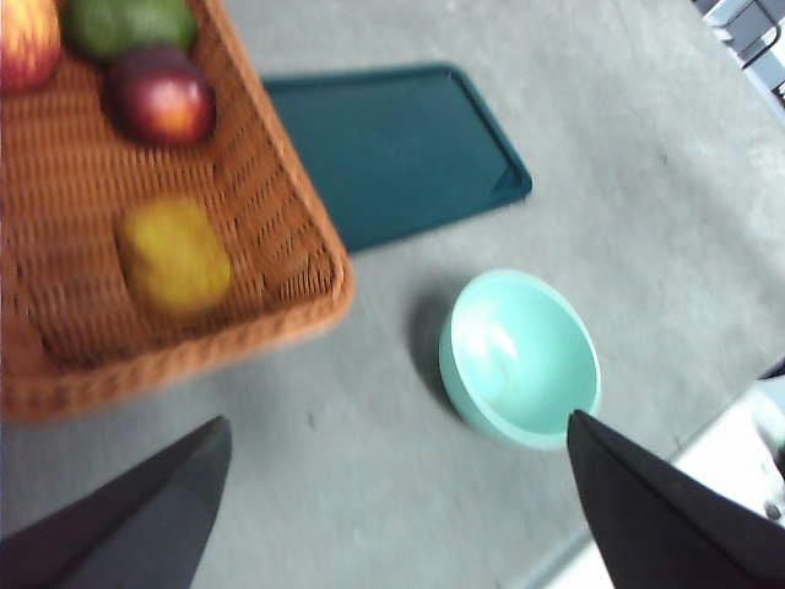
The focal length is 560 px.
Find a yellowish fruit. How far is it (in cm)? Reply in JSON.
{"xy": [174, 257], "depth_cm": 30.2}
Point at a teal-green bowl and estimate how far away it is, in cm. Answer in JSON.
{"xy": [520, 355], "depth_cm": 44.5}
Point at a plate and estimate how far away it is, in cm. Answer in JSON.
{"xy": [390, 149], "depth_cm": 48.4}
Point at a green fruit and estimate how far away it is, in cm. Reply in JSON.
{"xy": [130, 21], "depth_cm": 35.4}
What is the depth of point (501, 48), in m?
0.634
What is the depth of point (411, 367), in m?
0.401
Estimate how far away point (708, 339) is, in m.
0.556
